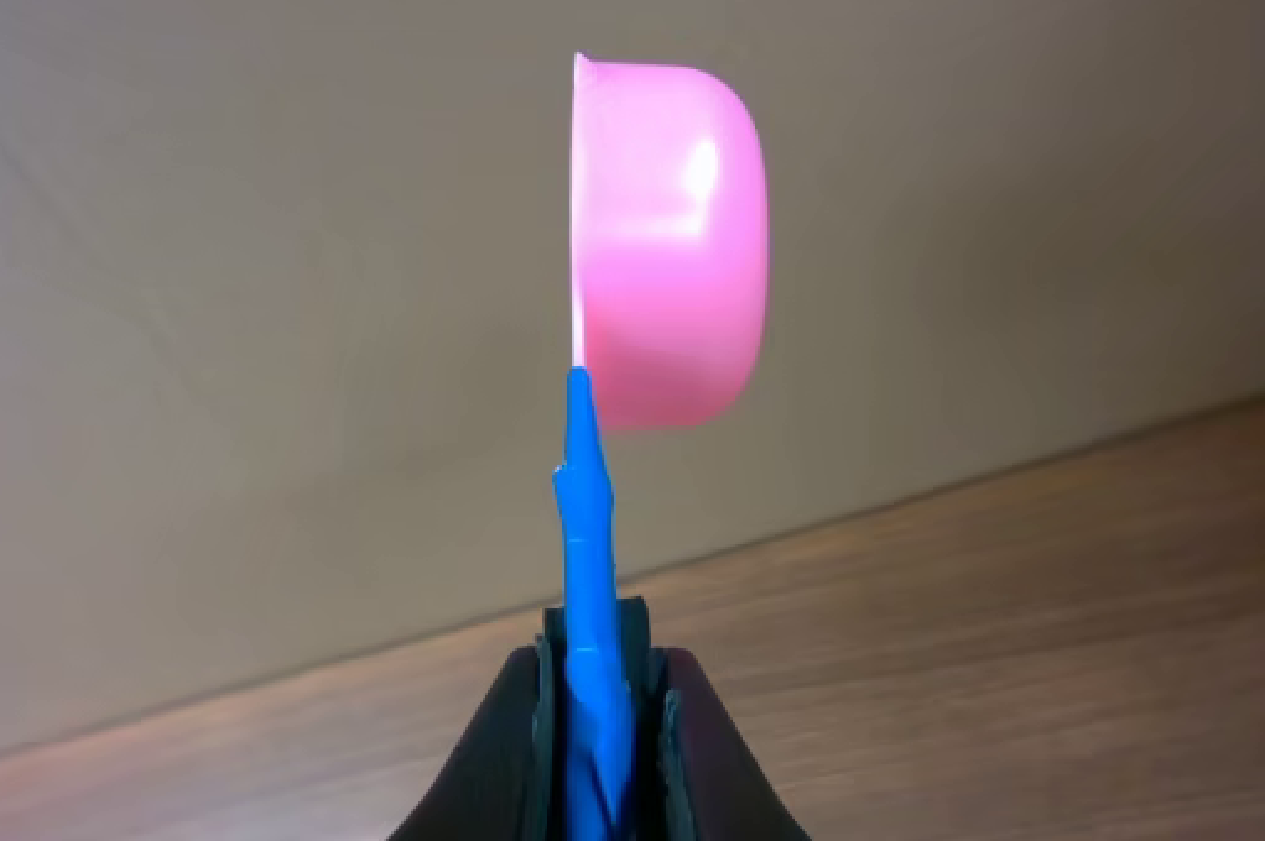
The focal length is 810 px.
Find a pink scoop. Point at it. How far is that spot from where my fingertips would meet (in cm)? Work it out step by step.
Where the fingertips would meet: at (606, 688), depth ~ 9.5 cm
Pink scoop: at (669, 169), depth ~ 13.5 cm
Ahead = object depth - fingertip depth = 13.5 - 9.5 = 4.0 cm
Right of the fingertips ~ 1.1 cm
Down from the fingertips ~ -7.3 cm
Distance = sqrt(ahead**2 + right**2 + down**2) = sqrt(4.0**2 + 1.1**2 + (-7.3)**2) = 8.4 cm
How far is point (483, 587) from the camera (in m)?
0.593
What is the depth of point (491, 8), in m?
0.334
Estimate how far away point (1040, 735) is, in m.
0.445
